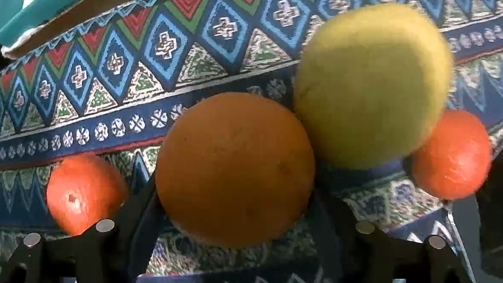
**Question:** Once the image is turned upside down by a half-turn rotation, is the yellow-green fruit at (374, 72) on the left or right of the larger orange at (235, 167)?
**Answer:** left

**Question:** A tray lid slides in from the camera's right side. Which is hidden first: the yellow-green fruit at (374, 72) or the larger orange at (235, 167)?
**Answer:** the yellow-green fruit

